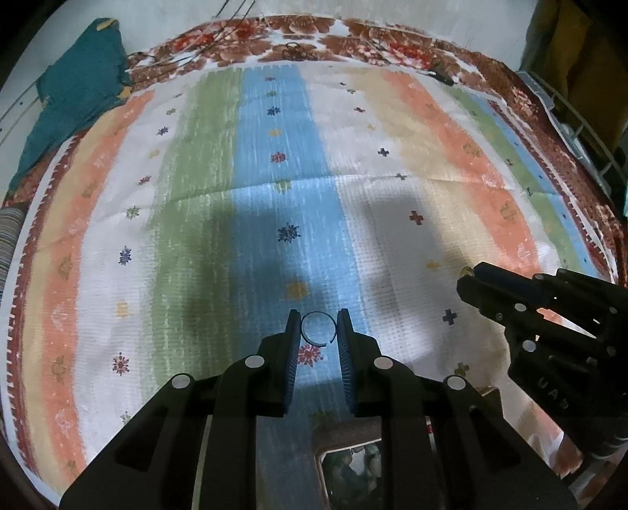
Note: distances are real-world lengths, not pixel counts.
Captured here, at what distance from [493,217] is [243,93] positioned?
18.12 inches

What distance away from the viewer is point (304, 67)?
1.355 ft

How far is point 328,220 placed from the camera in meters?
0.24

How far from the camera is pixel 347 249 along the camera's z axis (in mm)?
233

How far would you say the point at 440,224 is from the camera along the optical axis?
25.7 cm

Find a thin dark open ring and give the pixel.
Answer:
(318, 328)

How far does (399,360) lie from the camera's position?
194 mm

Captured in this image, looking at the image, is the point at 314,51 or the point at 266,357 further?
the point at 314,51

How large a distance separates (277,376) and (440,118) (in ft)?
1.67

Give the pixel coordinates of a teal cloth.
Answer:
(74,98)

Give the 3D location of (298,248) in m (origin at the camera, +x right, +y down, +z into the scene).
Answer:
(-0.019, -0.011, 0.230)

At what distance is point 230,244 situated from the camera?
225mm

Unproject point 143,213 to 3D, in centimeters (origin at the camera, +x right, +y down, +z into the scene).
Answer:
(-20.7, -5.4, 22.7)

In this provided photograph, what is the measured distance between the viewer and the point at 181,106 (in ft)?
1.06

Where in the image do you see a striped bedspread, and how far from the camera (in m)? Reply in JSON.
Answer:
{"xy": [196, 235], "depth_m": 0.224}

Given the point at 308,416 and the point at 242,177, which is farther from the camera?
the point at 242,177

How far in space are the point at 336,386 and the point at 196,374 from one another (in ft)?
0.39

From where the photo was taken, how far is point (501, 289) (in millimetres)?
105

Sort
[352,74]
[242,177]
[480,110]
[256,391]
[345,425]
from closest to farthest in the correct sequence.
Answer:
1. [256,391]
2. [345,425]
3. [242,177]
4. [352,74]
5. [480,110]

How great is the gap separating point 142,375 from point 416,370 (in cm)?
25.2
